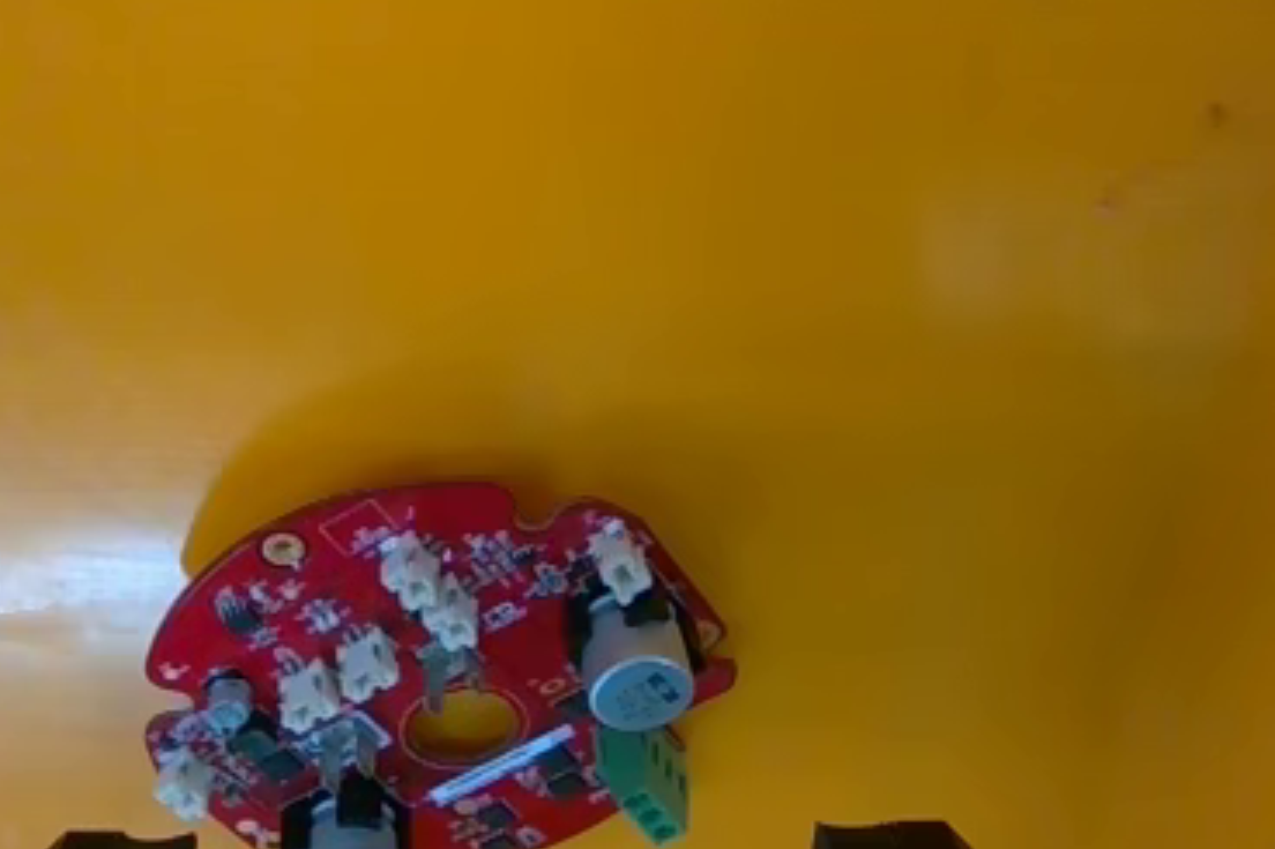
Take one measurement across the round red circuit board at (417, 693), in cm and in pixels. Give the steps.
Physical span ≈ 9.3 cm
Opposite edges: (153, 766), (711, 614)
Span in the image = √((711 − 153)² + (766 − 614)²) = 578 px
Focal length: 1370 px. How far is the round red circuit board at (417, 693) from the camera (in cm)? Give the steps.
Depth = focal length × physical span ÷ span in the image = 1370 × 9.3 ÷ 578 = 22.0 cm
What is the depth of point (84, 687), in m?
0.230
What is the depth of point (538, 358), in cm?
20.6
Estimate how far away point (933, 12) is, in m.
0.187
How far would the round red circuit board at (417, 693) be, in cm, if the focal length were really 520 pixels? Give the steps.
Depth = focal length × physical span ÷ span in the image = 520 × 9.3 ÷ 578 = 8.4 cm
